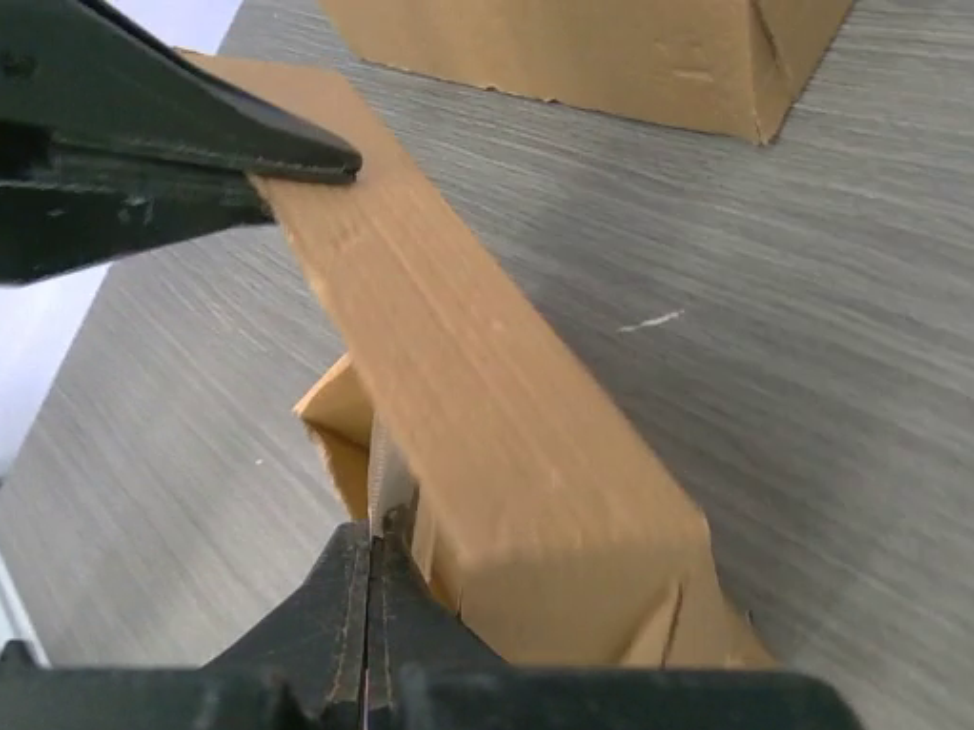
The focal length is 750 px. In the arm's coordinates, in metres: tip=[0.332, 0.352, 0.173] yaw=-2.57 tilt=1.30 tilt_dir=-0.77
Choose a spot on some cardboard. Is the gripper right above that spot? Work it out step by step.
Cardboard: at (698, 65)
Spot straight below the gripper: (651, 622)
Offset right in the picture ≈ 0.055 m
Offset up in the picture ≈ 0.181 m
Picture right, in the arm's axes = (cos(yaw), sin(yaw)) = (cos(-2.57), sin(-2.57)) = (-0.841, -0.541)
Picture up, in the arm's axes = (-sin(yaw), cos(yaw)) = (0.541, -0.841)
Move = offset right · picture right + offset up · picture up = 0.055 · (-0.841, -0.541) + 0.181 · (0.541, -0.841) = (0.052, -0.182) m
Target = tip + move = (0.332, 0.352) + (0.052, -0.182) = (0.384, 0.170) m
Distance to move = √(0.052² + (-0.182)²) = 0.189 m
Lined up (within 0.02 m)? 0.189 ≥ 0.02, so no
